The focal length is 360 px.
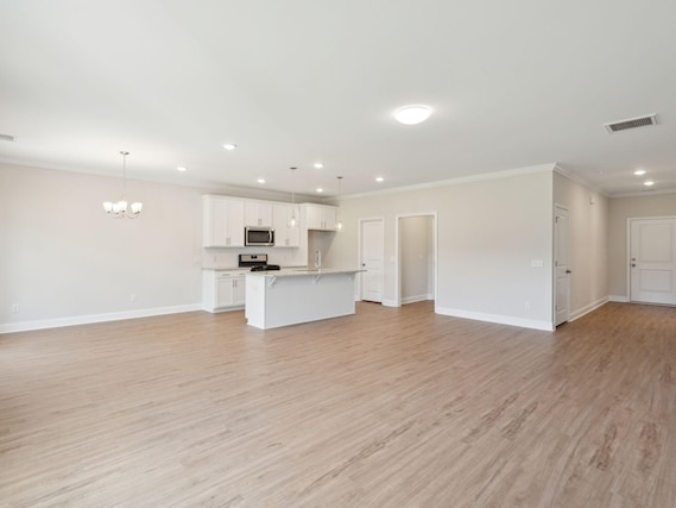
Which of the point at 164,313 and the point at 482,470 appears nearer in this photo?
the point at 482,470

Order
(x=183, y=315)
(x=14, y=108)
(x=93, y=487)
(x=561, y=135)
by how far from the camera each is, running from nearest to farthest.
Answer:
(x=93, y=487)
(x=14, y=108)
(x=561, y=135)
(x=183, y=315)

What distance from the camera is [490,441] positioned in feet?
8.39

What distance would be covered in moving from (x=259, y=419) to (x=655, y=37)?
3766 millimetres

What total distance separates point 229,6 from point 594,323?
7.40 meters

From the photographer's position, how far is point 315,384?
3.54 m

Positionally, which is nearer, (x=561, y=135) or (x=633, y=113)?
(x=633, y=113)

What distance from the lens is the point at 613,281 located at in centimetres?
919

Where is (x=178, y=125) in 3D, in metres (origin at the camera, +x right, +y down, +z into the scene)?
(-1.76, -1.41, 3.91)

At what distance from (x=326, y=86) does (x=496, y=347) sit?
394 centimetres

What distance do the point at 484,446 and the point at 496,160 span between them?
14.2 feet

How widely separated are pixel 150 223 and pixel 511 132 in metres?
6.17

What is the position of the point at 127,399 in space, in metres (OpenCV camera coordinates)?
(-1.86, 1.28, 3.13)

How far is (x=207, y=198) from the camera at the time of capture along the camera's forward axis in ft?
24.0

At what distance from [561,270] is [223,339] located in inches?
222

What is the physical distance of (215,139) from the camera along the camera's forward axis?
14.6 feet

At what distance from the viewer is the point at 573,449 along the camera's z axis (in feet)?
8.16

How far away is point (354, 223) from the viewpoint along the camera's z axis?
29.9 feet

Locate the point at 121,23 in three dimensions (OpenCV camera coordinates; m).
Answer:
(-1.31, -1.40, 2.14)

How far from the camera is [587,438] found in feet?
8.63

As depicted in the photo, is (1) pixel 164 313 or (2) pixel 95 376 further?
(1) pixel 164 313

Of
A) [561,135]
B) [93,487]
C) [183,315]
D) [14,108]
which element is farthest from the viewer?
[183,315]

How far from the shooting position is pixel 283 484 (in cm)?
204
